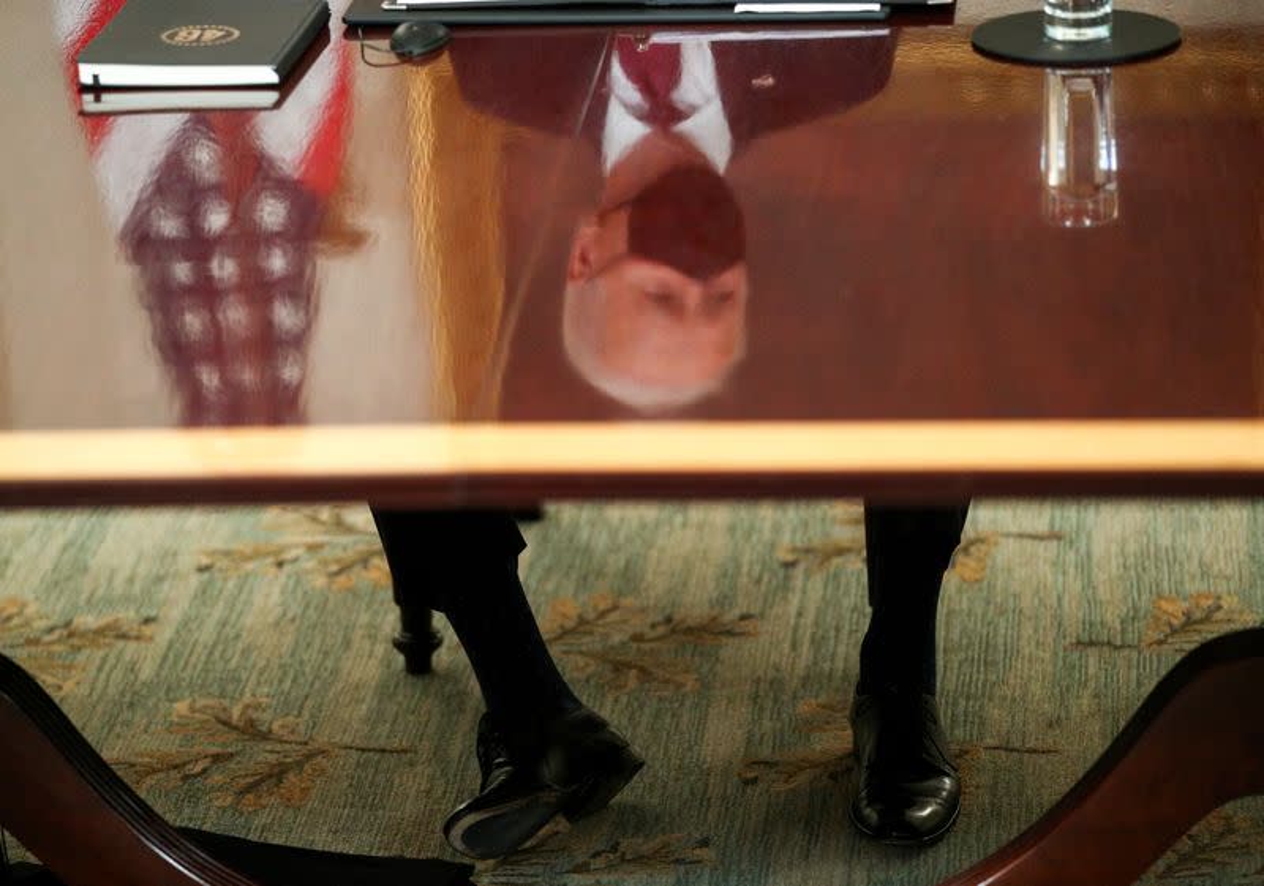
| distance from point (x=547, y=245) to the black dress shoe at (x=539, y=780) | 0.8 m |
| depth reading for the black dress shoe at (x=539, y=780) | 3.1 m |
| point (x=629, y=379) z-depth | 2.3 m |
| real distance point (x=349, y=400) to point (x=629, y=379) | 0.2 m |
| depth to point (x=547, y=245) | 2.5 m |
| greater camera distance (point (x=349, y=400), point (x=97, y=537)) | Point (x=97, y=537) |
